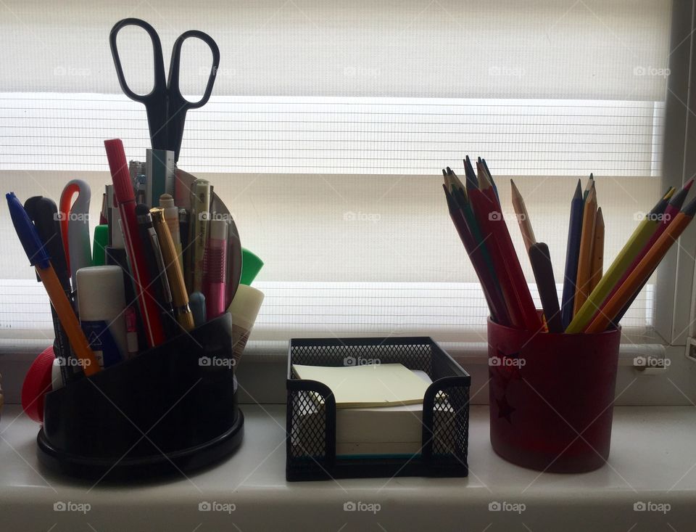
How far is the spot at pixel (79, 422) away from the red cup at pixel (552, 398)? Tell me briefly. Straight line: 0.262 meters.
what depth is the red cup at
Tell me briefly. I'd estimate 0.449 meters.
Along the viewing direction, how far away is the black desk organizer at pixel (148, 408)? Tell me briefly. Looks like 0.434 meters.
What's the straight distance from the red marker at pixel (134, 242) over to the orange pen at pixel (51, 284)? Tell me briefly. Somewhere around 0.055 meters.
Please determine how far apart the colored pencil at pixel (503, 255) and the mesh wire basket at pixel (323, 416) are. Tell me briefly. I get 0.137 meters.
Estimate, in the real 3D scene, the distance from the black desk organizer at pixel (148, 408) to the spot at pixel (54, 280). Tell me briefly. About 0.089 meters.
The spot at pixel (54, 280) or the spot at pixel (485, 43): which one is farther away from the camera? Tell me briefly. Probably the spot at pixel (485, 43).
I'd like the distance from the camera to the orange pen at pixel (51, 284). Tell me briefly. The orange pen at pixel (51, 284) sits about 0.442 meters away.
